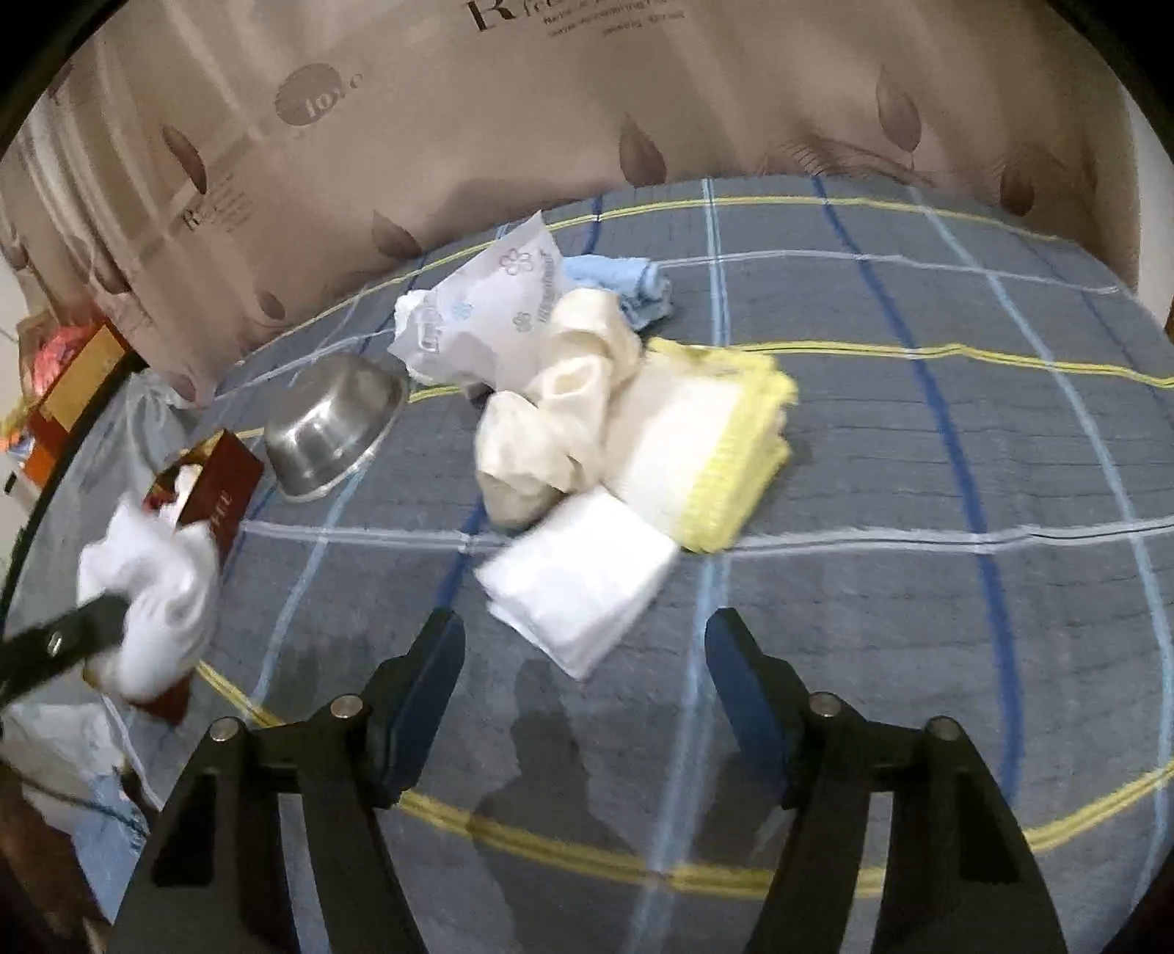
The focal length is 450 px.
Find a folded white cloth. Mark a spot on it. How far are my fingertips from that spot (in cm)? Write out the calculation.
Where the fingertips would meet: at (588, 623), depth ≈ 12.9 cm
Folded white cloth: at (579, 579), depth ≈ 14.3 cm
Forward = object depth - fingertip depth = 14.3 - 12.9 = 1.4 cm
Right of the fingertips ≈ -0.3 cm
Down from the fingertips ≈ -1.1 cm
Distance = √(forward² + right² + down²) = √(1.4² + (-0.3)² + (-1.1)²) = 1.8 cm
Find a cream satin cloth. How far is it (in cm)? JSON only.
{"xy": [565, 410], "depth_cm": 14.6}
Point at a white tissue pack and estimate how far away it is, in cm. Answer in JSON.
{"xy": [483, 315], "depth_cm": 15.4}
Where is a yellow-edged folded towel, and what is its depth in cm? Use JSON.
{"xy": [704, 448], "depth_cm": 14.4}
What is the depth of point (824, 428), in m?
0.167
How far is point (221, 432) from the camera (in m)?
0.281
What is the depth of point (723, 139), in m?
0.300
